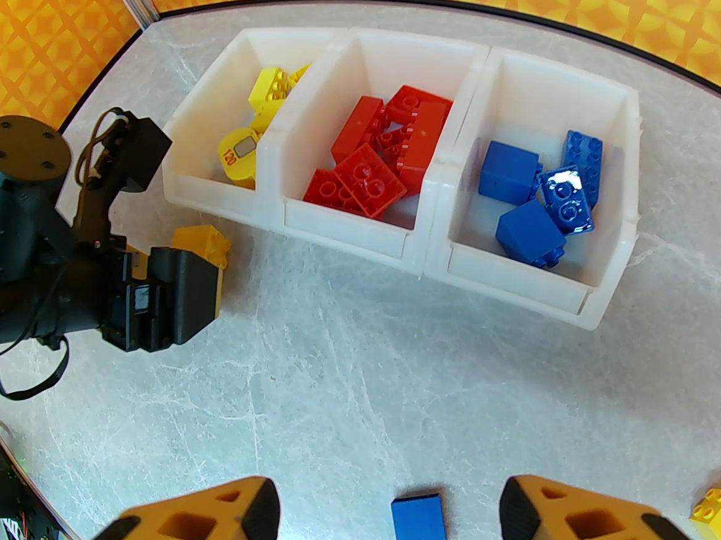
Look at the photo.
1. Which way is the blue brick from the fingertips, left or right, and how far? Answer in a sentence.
To line the gripper up with the blue brick, it needs to move 22 mm right.
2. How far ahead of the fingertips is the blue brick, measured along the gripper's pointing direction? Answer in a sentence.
Measured along the approach axis, the fingertips are short of the blue brick by 73 mm.
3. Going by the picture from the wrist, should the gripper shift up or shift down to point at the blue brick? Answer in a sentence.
As shown by the wrist cam, the gripper reaches the blue brick in aim by moving down.
